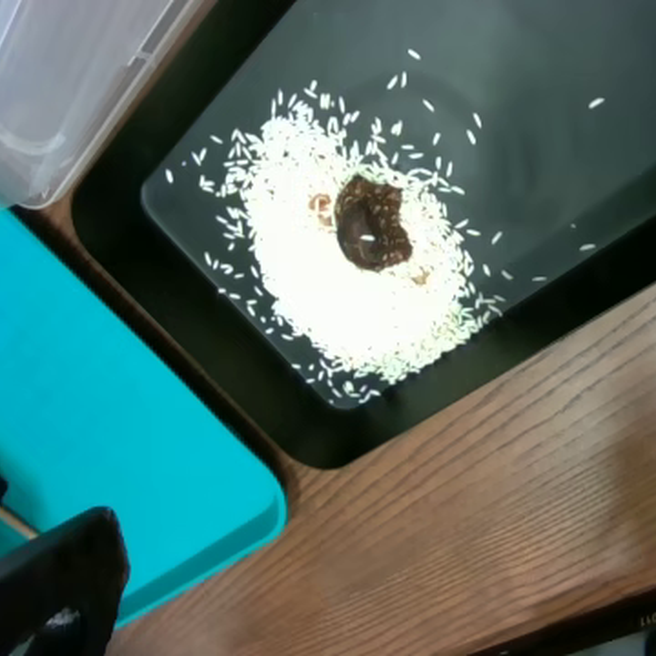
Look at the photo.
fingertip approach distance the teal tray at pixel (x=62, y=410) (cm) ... 26.8
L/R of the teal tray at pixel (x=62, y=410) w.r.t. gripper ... left
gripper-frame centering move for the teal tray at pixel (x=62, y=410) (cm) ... left: 23.5, down: 14.9
